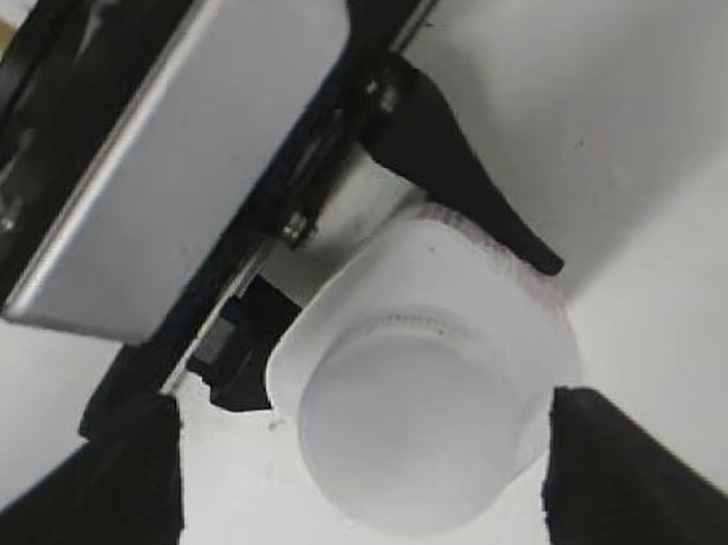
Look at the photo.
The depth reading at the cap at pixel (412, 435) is 0.13 metres.
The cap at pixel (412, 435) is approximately 0.04 metres in width.
